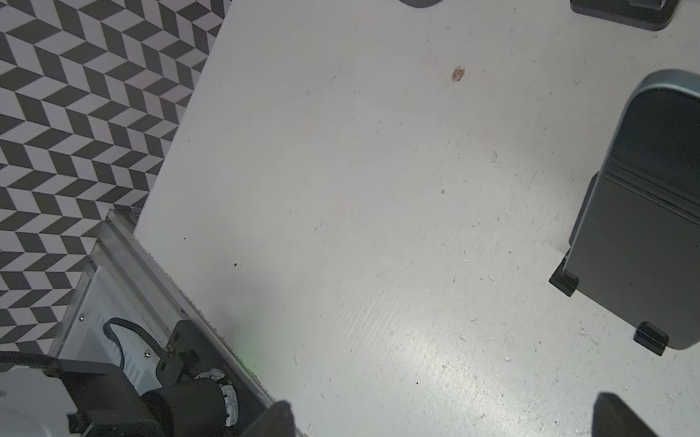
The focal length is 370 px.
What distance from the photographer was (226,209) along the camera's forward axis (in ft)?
1.464

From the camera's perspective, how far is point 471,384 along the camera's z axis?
0.262 metres

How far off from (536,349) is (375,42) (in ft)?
0.931

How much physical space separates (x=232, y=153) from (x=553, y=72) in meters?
0.344

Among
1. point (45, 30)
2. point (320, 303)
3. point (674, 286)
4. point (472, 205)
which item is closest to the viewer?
point (674, 286)

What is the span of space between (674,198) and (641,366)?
0.145 meters

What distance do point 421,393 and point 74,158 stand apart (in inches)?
18.27

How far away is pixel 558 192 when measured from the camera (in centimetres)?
23.7

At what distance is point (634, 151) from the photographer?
110mm

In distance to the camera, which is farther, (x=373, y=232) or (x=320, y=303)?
(x=320, y=303)

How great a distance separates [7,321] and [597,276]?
0.660m

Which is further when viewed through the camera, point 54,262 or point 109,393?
point 54,262

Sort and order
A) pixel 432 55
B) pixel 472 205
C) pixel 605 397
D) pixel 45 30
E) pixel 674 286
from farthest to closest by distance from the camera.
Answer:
pixel 45 30 → pixel 432 55 → pixel 472 205 → pixel 674 286 → pixel 605 397

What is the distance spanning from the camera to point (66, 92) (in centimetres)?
46.5

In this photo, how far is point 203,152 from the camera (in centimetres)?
48.3

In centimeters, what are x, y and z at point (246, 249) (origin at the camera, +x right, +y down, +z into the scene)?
(-10.1, 3.1, 41.9)

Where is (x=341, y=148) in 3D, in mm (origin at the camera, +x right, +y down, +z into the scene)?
(-3, -62, 358)

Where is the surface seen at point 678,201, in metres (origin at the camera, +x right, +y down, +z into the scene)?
(0.115, -0.006, 0.109)

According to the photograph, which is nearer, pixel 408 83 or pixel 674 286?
pixel 674 286

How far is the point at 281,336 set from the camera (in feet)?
1.234

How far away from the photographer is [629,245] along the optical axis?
0.468 feet

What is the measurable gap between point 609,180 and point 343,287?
0.810 feet

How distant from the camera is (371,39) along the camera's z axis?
1.152 feet
